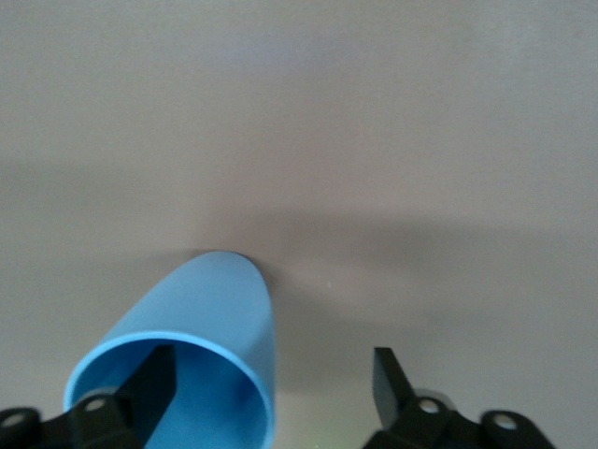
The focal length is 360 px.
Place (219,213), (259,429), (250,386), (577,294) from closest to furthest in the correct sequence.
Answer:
(259,429), (250,386), (219,213), (577,294)

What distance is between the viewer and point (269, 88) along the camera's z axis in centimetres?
19.7

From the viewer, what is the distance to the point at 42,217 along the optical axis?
0.219 meters

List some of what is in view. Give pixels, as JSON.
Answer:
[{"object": "small dusty-blue plastic cup", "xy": [192, 350]}]

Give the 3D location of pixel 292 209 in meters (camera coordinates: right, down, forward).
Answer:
(-0.005, -0.010, 0.219)

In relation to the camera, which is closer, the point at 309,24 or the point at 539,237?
the point at 309,24

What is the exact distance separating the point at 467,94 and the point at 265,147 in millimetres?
116

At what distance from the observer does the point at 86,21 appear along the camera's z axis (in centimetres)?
18.6

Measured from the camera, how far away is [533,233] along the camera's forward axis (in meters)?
0.226

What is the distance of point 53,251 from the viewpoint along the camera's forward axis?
0.740 ft

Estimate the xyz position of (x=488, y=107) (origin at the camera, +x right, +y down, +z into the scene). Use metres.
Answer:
(0.105, -0.067, 0.202)

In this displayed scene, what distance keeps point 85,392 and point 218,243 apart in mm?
109

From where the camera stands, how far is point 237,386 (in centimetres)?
18.2

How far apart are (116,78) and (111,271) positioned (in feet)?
0.384

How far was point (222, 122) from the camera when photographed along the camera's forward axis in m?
0.203

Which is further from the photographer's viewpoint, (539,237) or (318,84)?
(539,237)

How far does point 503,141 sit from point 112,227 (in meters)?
0.238

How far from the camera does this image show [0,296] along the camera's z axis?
9.26 inches
